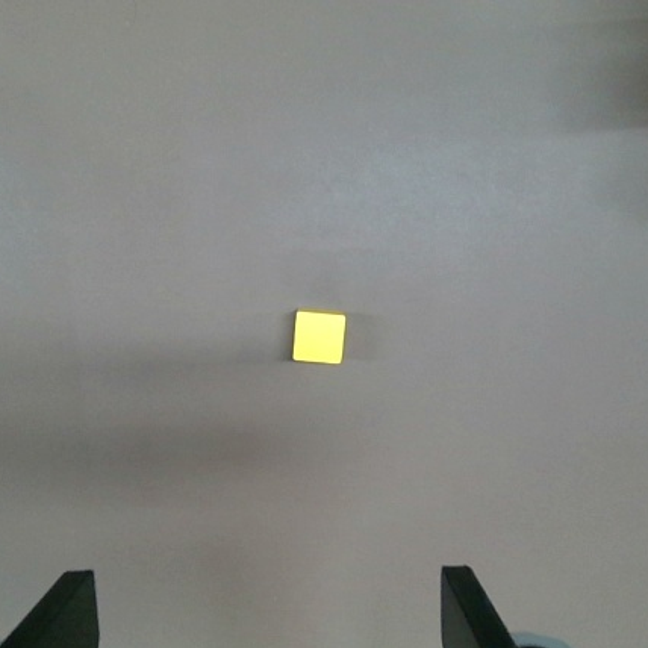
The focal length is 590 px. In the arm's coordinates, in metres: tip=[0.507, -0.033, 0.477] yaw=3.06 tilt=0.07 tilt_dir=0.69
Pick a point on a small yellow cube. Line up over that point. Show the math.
Small yellow cube: at (320, 329)
Spot straight below the gripper: (313, 355)
Gap right in the image ≈ 0.007 m
Gap up in the image ≈ 0.027 m
Image right, in the arm's axes = (cos(yaw), sin(yaw)) = (cos(3.06), sin(3.06)) = (-0.997, 0.082)
Image up, in the arm's axes = (-sin(yaw), cos(yaw)) = (-0.082, -0.997)
Move = gap right × image right + gap up × image up = 0.007 × (-0.997, 0.082) + 0.027 × (-0.082, -0.997) = (-0.009, -0.026) m
Goal = tip + move = (0.507, -0.033) + (-0.009, -0.026) = (0.498, -0.059) m
Length of the move = √((-0.009)² + (-0.026)²) = 0.028 m
Already lined up (within 0.02 m)? 0.028 ≥ 0.02, so no
